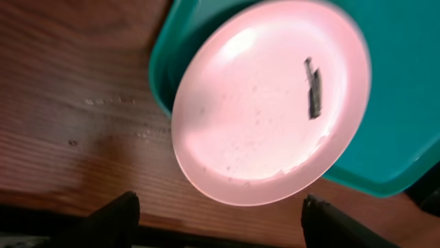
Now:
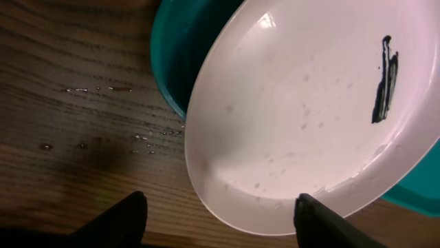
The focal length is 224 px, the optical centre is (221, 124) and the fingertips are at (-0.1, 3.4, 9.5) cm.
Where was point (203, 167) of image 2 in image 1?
[186, 152]
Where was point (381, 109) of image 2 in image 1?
[314, 110]
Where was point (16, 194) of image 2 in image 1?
[48, 181]
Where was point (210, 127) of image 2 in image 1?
[189, 124]
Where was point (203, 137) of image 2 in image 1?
[185, 130]
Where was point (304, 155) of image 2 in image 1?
[261, 143]
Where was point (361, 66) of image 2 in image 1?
[291, 78]
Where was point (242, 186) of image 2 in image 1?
[217, 169]
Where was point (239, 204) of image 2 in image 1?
[214, 182]
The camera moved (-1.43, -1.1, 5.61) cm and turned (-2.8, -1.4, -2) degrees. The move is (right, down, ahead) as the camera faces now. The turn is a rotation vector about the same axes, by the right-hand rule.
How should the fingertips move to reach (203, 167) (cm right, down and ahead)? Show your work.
In image 1: (186, 152)
Lens distortion: small
Without the rotation = (186, 152) rotated by (2.8, 1.4, 2) degrees = (191, 140)
Parallax in y = 140 - 167 = -27 px
Pixels from centre = 140 - 124 = 16 px
Depth = (focal length · move down - pixels from centre · move ahead) / parallax = (224 · (-1.1) - 16 · 5.61) / (-27) = (-246.4 - 89.76) / (-27) = -336.16 / (-27) = 12.5 cm
Right of the camera = (x - centre x) · depth / focal length = (203 - 221) · 12.5 / 224 = -1.0 cm
Down from the camera = (y - centre y) · depth / focal length = (167 - 124) · 12.5 / 224 = 2.4 cm
From the fingertips = (right, down, depth) - fingertips = (-1.0, 2.4, 12.5) - (-0.1, 3.4, 9.5) = (-0.9, -1.0, 3.0) cm
If I closed now, would that point be between the fingertips? no
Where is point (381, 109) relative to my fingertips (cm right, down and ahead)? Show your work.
In image 1: (314, 110)
Lens distortion: small
Without the rotation = (314, 110) rotated by (2.8, 1.4, 2) degrees = (321, 102)
Parallax in x = 321 - 381 = -60 px
Pixels from centre = 321 - 221 = 100 px
Depth = (focal length · move right - pixels from centre · move ahead) / parallax = (224 · (-1.43) - 100 · 5.61) / (-60) = (-320.32 - 561) / (-60) = -881.32 / (-60) = 14.7 cm
Right of the camera = (x - centre x) · depth / focal length = (381 - 221) · 14.7 / 224 = 10.5 cm
Down from the camera = (y - centre y) · depth / focal length = (109 - 124) · 14.7 / 224 = -1.0 cm
From the fingertips = (right, down, depth) - fingertips = (10.5, -1.0, 14.7) - (-0.1, 3.4, 9.5) = (10.6, -4.4, 5.2) cm
If I closed now, would that point be between the fingertips? no
